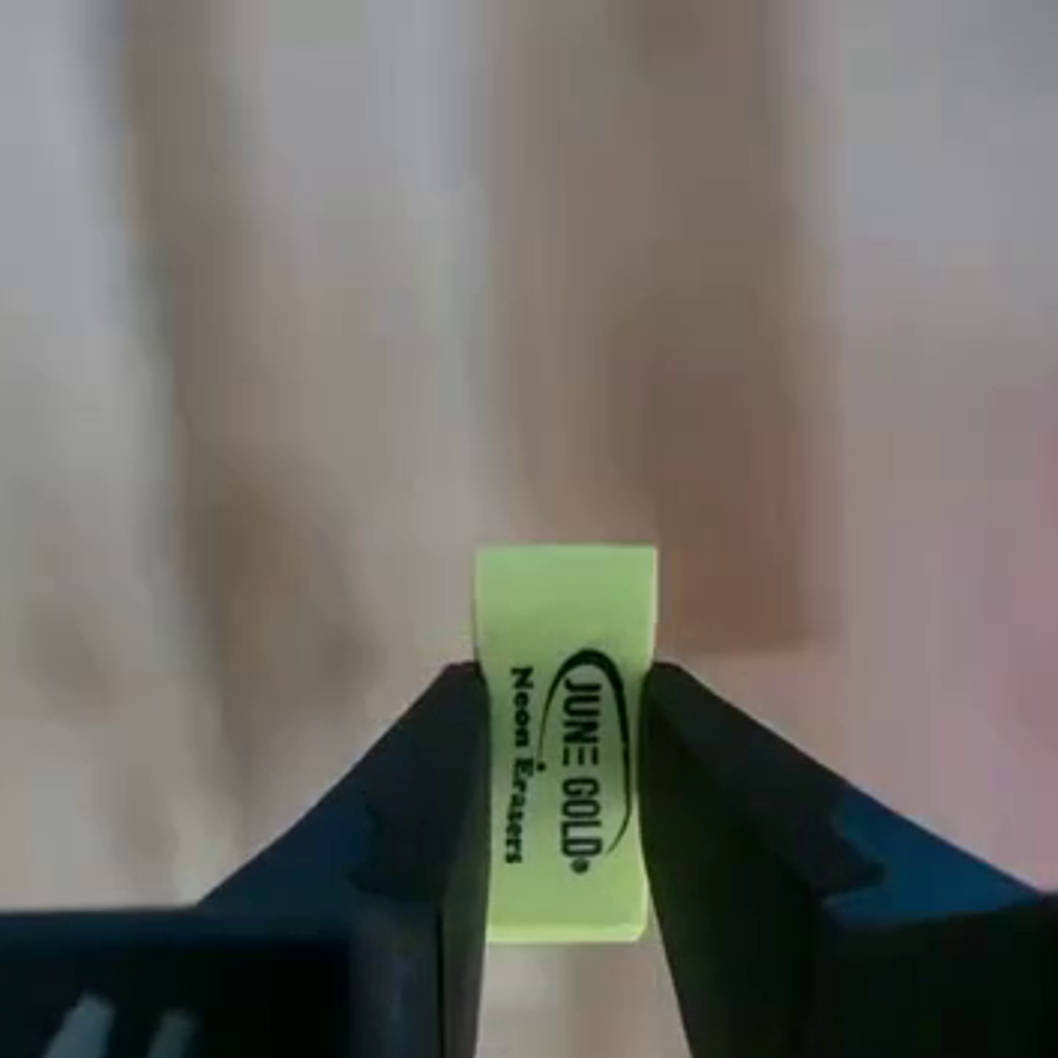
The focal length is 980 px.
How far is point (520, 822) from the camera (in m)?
0.103
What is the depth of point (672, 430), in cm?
13.3
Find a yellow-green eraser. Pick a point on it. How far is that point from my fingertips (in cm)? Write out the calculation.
Where the fingertips would meet: at (571, 708), depth ≈ 10.9 cm
Yellow-green eraser: at (564, 597), depth ≈ 10.1 cm
Forward = object depth - fingertip depth = 10.1 - 10.9 = -0.8 cm
Right of the fingertips ≈ -0.1 cm
Down from the fingertips ≈ -1.3 cm
Straight-line distance = sqrt(forward^2 + right^2 + down^2) = sqrt((-0.8)^2 + (-0.1)^2 + (-1.3)^2) = 1.5 cm
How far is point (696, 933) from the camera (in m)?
0.082
